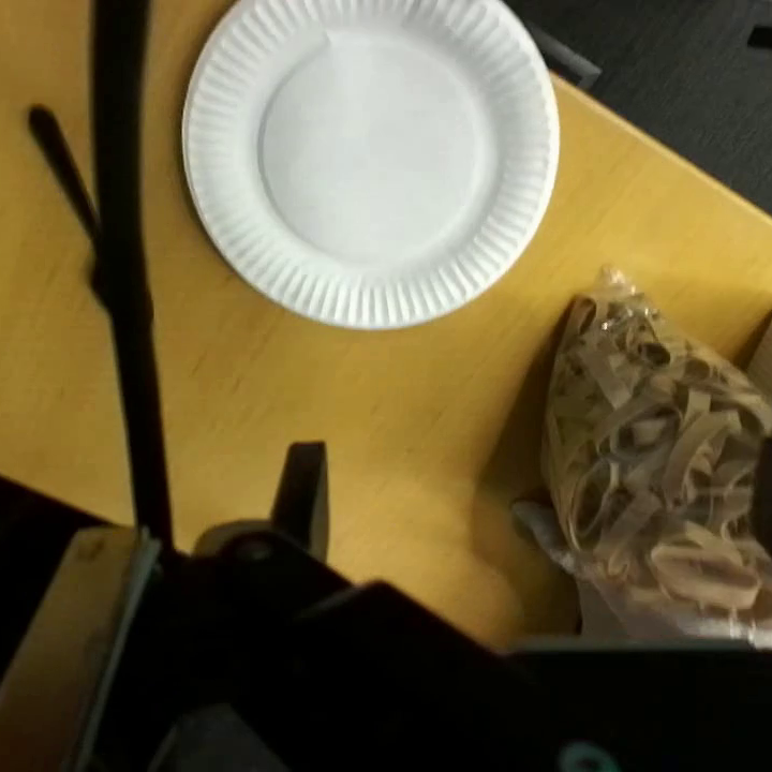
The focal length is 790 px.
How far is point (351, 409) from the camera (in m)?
0.589
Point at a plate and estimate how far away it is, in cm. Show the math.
Location: (373, 103)
Opposite edges: (184, 164), (557, 164)
Apparent size = 557 - 184 = 373 px
Real size ≈ 23.4 cm
Distance = focal length * real size / apparent size = 790 * 23.4 / 373 = 49.6 cm
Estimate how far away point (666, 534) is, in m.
0.428
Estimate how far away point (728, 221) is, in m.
0.525
